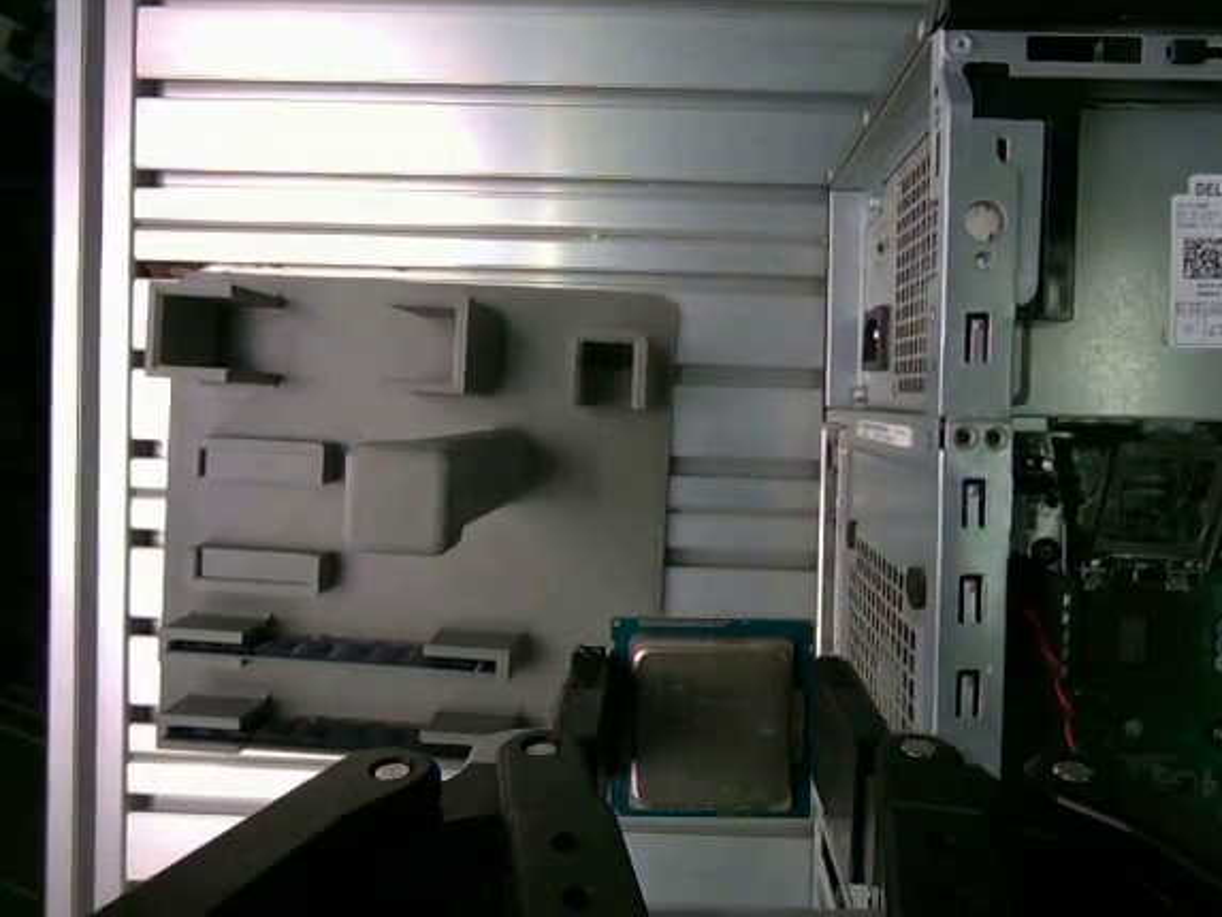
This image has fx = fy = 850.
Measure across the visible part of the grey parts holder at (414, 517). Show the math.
Actual size: about 21.7 cm
Opposite edges: (169, 510), (664, 522)
Size in the image = sqrt((664 - 169)^2 + (522 - 510)^2) = 495 px
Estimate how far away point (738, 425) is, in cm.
36.7
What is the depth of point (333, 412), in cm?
36.5
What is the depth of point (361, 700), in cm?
36.8
